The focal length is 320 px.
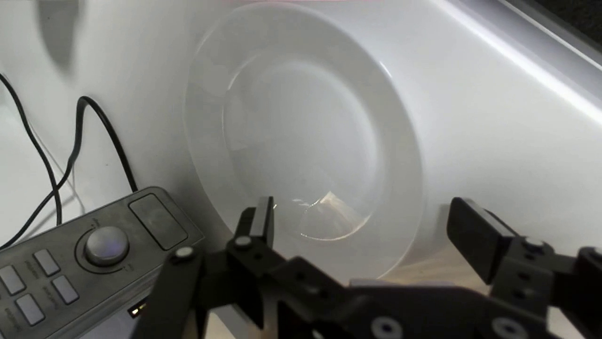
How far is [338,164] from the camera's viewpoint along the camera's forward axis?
20.6cm

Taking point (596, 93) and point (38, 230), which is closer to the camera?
point (596, 93)

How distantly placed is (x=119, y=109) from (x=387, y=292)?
0.37 metres

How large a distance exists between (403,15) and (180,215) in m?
0.27

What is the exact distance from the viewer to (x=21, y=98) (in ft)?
1.87

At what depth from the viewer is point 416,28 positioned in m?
0.15

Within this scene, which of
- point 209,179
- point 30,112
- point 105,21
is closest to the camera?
point 209,179

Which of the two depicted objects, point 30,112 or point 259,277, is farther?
point 30,112

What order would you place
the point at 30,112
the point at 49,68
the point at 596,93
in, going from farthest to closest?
the point at 30,112, the point at 49,68, the point at 596,93

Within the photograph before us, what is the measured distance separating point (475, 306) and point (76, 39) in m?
0.44

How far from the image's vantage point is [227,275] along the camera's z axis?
0.363 ft

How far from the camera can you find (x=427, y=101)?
0.523 feet

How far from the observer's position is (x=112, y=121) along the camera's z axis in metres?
0.38

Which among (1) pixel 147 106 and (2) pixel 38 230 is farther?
(2) pixel 38 230

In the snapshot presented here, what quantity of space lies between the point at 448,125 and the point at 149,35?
252 mm

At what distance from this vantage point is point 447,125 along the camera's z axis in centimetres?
15.8

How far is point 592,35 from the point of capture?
0.401ft

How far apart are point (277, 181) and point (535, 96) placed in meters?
0.16

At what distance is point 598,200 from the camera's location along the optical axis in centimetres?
13.4

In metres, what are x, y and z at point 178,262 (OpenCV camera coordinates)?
(-0.038, 0.030, 0.104)

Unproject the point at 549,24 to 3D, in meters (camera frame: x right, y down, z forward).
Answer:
(0.100, -0.058, 0.128)

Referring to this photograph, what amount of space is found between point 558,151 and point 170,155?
0.31 metres

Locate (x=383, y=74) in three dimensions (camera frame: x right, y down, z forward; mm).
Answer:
(45, -49, 166)
